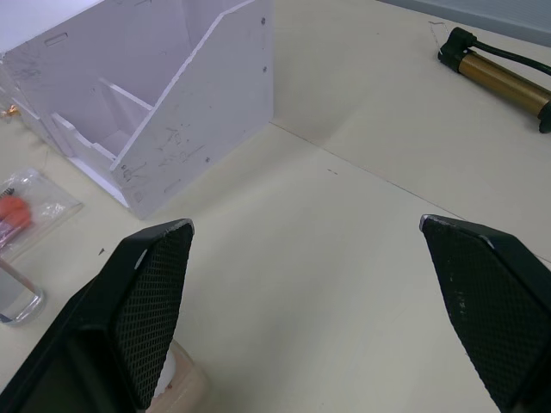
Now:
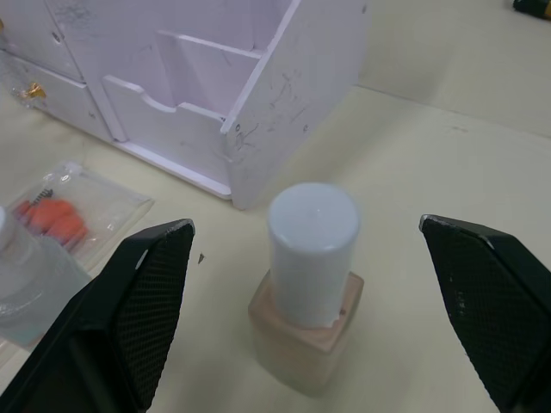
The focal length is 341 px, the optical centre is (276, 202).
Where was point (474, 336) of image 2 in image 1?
on the gripper
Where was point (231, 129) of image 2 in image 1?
[116, 168]
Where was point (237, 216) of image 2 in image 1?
[136, 223]
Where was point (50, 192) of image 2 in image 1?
[12, 190]
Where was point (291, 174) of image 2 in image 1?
[187, 195]
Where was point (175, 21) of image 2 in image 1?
[115, 69]
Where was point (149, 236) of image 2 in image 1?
on the gripper
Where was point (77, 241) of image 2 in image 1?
[21, 229]
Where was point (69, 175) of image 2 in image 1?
[28, 179]
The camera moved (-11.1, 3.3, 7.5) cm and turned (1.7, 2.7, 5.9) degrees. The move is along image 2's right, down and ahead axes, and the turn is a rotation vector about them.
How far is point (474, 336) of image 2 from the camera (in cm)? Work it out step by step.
Same point in image 1: it moves with the camera, so can't triangulate
Depth by eye ≈ 7.7 cm
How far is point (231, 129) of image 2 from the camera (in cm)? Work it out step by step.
Same point in image 1: (116, 168)
Lens distortion: small
With the camera's turn undone = (116, 168) rotated by (-1.7, -2.7, -5.9) degrees = (94, 195)
Shift in x = 94 − 231 = -137 px
Pixels from centre = 94 − 276 = -182 px
Depth = (focal length × move right − pixels from centre × move ahead) / shift = (341 × (-11.1) − (-182) × 7.5) / (-137) = (-3785.1 − (-1365)) / (-137) = -2420.1 / (-137) = 17.7 cm
